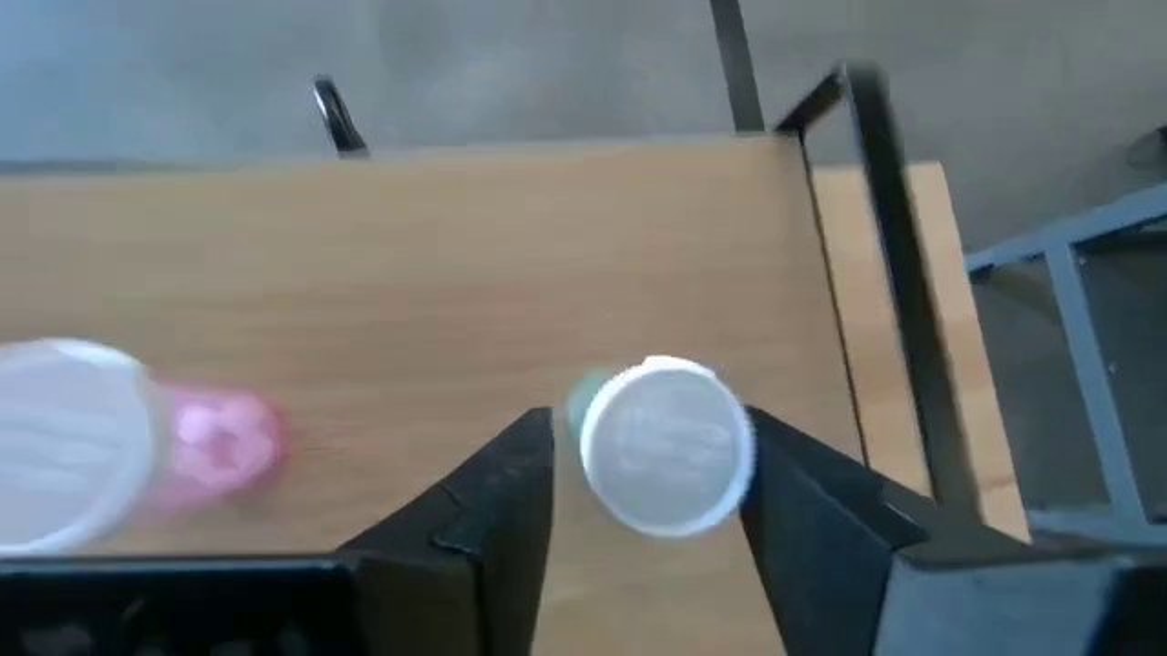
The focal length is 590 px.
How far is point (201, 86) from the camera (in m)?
1.102
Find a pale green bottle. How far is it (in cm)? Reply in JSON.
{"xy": [660, 443], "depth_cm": 8.8}
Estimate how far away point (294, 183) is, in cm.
15.1
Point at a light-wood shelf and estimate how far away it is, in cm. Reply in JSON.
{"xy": [456, 256], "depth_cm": 15.5}
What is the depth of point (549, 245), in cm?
16.0
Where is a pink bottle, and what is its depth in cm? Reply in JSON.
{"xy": [92, 454], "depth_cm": 7.5}
